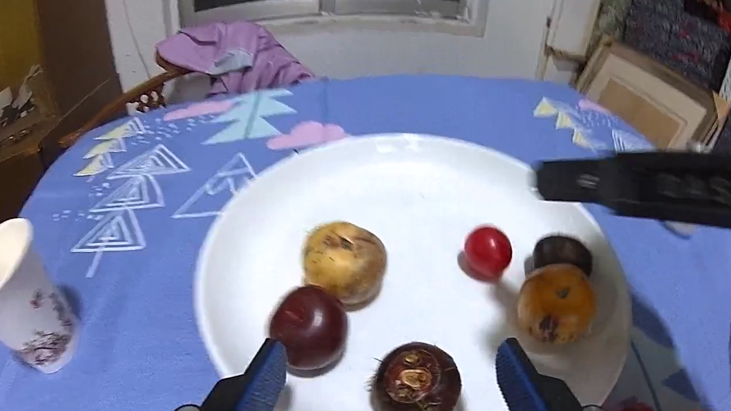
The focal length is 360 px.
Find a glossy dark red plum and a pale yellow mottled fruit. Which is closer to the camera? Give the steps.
Glossy dark red plum: at (309, 328), depth: about 14.6 cm
Pale yellow mottled fruit: at (345, 262), depth: about 17.3 cm
Comparison: 14.6 < 17.3
Answer: glossy dark red plum
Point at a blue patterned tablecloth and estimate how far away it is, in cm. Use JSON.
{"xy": [107, 394], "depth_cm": 14.4}
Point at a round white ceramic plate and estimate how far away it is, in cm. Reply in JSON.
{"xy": [396, 175], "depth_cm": 27.7}
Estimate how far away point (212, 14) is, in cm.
97.8
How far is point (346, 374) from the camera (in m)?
0.168
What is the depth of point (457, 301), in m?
0.206
